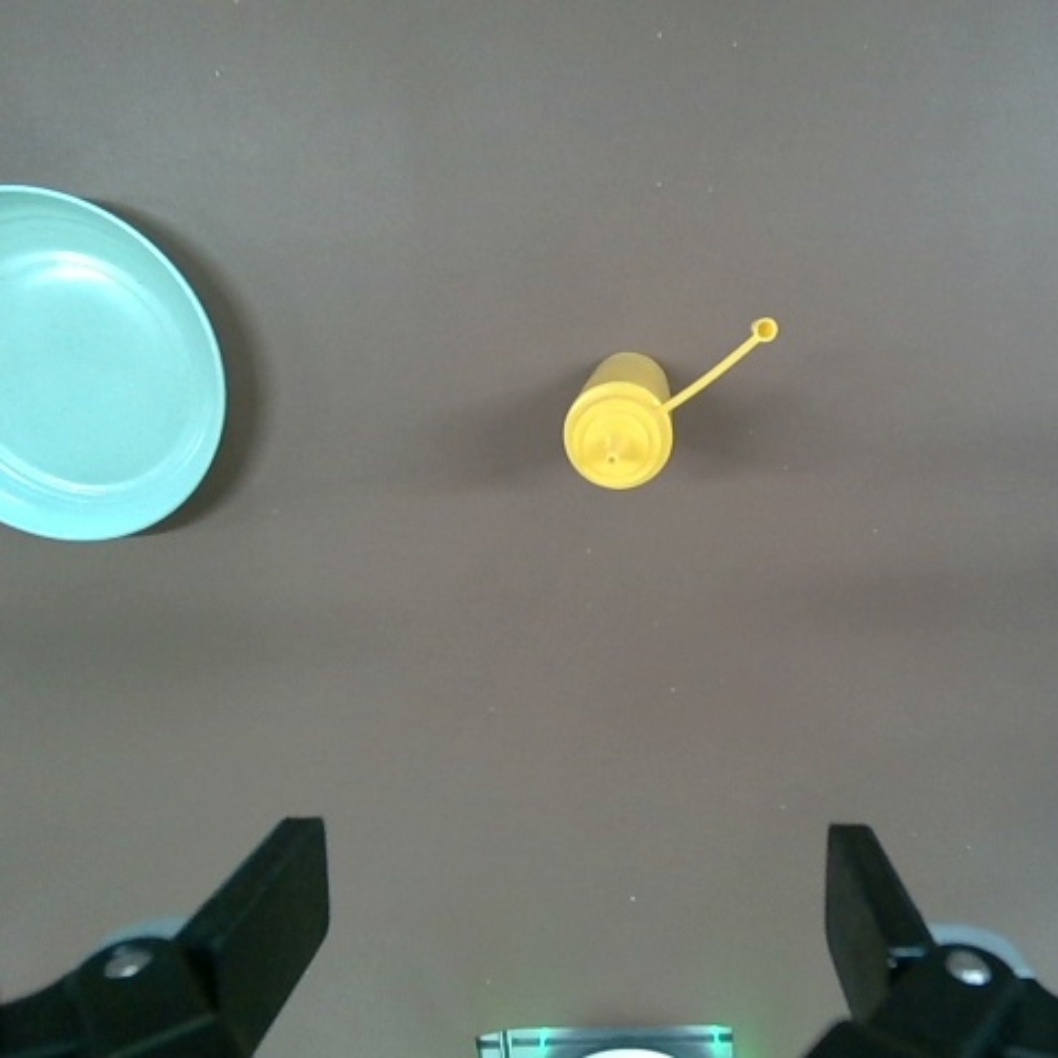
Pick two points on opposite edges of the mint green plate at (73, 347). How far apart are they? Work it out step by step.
Physical size: about 19.4 cm
Opposite edges: (77, 199), (77, 538)
Size in the image = 538 - 199 = 339 px
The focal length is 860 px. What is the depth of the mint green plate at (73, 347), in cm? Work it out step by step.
Distance = focal length * physical size / size in the image = 860 * 19.4 / 339 = 49.2 cm
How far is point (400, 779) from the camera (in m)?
0.584
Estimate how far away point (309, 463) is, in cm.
51.8
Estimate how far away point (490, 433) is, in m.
0.512
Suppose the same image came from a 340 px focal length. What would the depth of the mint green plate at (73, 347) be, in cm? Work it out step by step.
Distance = focal length * physical size / size in the image = 340 * 19.4 / 339 = 19.5 cm
